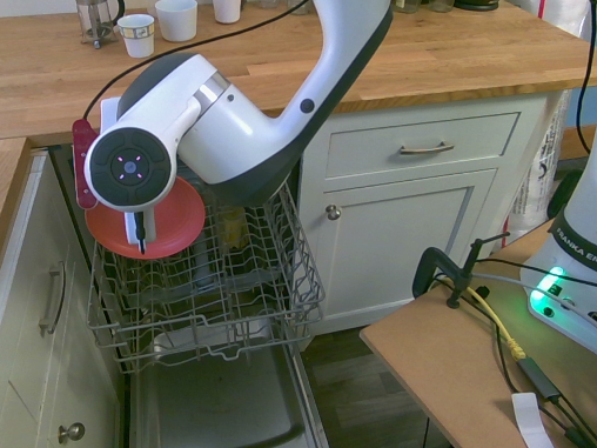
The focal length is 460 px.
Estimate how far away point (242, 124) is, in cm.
45.6
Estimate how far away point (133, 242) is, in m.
0.58
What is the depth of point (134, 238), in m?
0.55
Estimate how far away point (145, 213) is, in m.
0.57
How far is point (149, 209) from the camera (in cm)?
57.4
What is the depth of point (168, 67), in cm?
44.4
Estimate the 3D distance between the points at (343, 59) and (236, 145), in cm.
13.0
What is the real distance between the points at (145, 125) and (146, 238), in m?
0.22
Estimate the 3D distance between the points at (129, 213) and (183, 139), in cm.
16.3
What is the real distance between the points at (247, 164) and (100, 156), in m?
0.14
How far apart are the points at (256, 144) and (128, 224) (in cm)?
21.2
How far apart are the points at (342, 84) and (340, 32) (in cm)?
4.8
